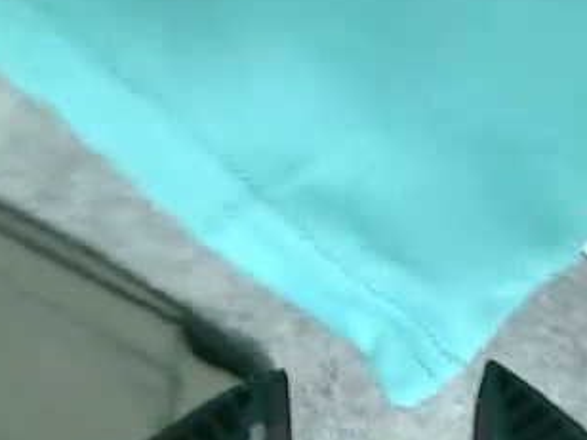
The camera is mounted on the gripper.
Work out how far the spot at (336, 44) is from the camera's viewpoint.
Answer: Around 17.3cm.
What distance separates the spot at (534, 271) from the camera?
Answer: 19.6cm.
Tell me if the spot at (189, 37) is farther away than the spot at (296, 334). Return a boolean.
Answer: False
